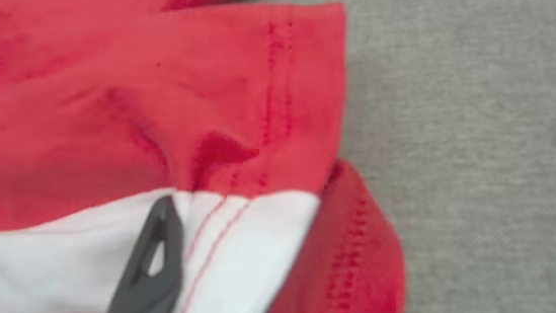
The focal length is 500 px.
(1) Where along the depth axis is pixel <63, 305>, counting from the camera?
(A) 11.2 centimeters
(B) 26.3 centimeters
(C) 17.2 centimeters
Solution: A
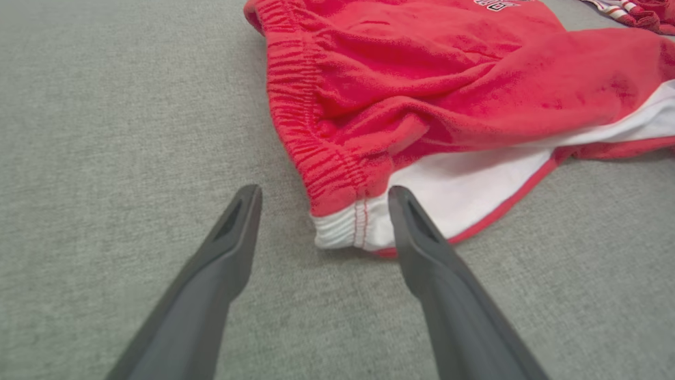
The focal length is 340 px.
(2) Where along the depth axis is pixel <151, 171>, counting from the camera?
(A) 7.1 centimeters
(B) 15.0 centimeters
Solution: B
